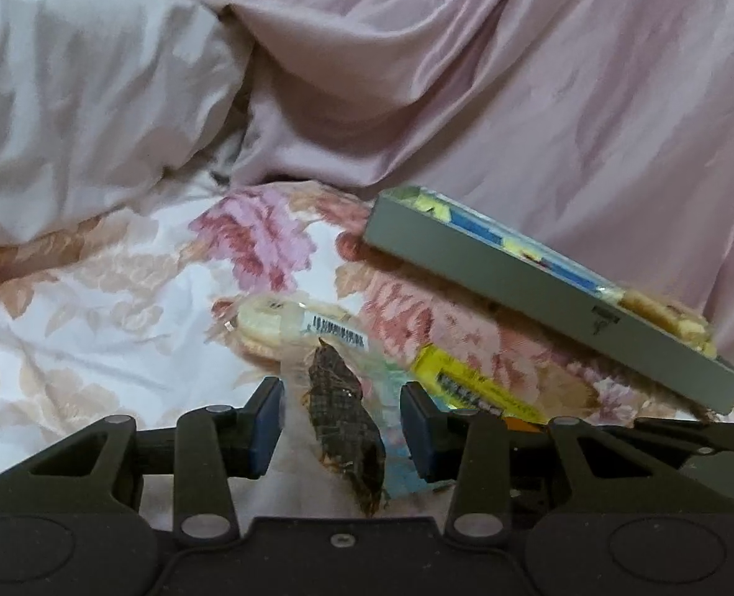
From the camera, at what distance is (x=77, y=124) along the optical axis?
230 millimetres

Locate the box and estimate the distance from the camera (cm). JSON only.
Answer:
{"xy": [524, 280], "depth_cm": 30.5}

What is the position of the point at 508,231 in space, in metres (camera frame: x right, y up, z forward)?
(0.174, 0.081, 0.548)

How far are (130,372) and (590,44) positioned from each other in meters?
0.714

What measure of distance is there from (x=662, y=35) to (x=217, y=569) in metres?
0.762

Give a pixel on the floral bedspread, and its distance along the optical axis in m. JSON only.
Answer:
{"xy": [27, 349], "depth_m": 0.171}

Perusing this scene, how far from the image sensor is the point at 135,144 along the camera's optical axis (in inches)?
11.30

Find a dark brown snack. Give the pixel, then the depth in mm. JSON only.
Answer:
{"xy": [338, 405], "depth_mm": 141}

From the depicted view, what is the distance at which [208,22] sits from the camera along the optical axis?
12.57 inches

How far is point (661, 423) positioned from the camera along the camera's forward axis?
0.184 m

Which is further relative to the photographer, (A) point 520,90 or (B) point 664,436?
(A) point 520,90

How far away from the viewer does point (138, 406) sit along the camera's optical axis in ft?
0.619

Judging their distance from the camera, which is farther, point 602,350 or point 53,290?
point 602,350

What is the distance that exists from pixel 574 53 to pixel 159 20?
57.9cm

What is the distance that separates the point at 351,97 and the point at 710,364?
1.390 feet

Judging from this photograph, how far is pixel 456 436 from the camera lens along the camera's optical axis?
106 mm

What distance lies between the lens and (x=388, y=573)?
53 millimetres

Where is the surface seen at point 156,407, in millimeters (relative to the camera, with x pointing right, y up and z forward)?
(-96, -51, 194)

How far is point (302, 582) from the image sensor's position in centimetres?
5.0

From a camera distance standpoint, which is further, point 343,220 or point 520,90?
point 520,90
